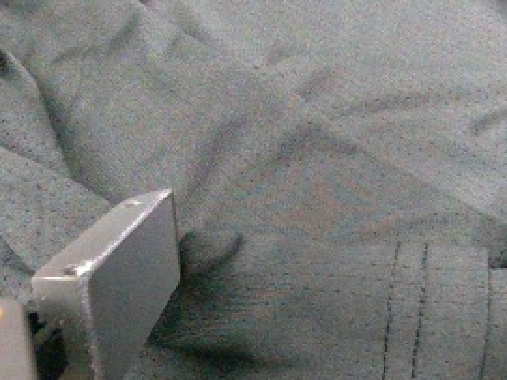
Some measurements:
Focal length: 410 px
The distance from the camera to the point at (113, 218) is 8 centimeters.
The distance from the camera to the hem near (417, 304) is 8 centimeters.
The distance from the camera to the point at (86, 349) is 7 centimeters.
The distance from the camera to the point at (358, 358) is 9 centimeters.
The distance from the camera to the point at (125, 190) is 13 centimeters.
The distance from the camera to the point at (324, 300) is 9 centimeters.
